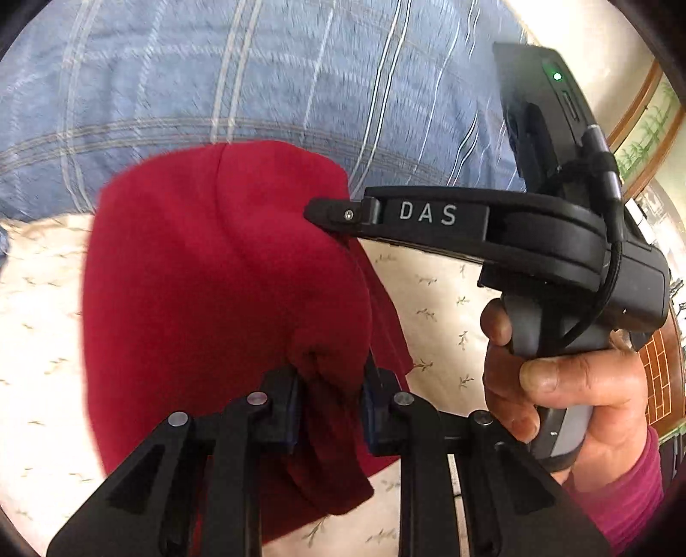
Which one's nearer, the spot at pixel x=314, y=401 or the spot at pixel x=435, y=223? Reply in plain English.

Weighing the spot at pixel x=314, y=401 against the spot at pixel x=435, y=223 for camera distance, the nearer is the spot at pixel x=435, y=223.

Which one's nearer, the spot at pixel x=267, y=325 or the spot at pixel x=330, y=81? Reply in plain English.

Weighing the spot at pixel x=267, y=325 against the spot at pixel x=330, y=81 for camera distance, the nearer is the spot at pixel x=267, y=325.

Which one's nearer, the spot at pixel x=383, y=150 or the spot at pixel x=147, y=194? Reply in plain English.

Weighing the spot at pixel x=383, y=150 against the spot at pixel x=147, y=194 for camera distance, the nearer is the spot at pixel x=147, y=194.

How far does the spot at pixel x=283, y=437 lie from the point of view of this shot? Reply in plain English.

From the viewpoint of this photo, the spot at pixel x=283, y=437 is 0.067 m away.

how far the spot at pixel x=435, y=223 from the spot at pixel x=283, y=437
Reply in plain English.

The straight-line distance between the spot at pixel x=435, y=223 and the spot at pixel x=283, y=437 is 0.078 m.

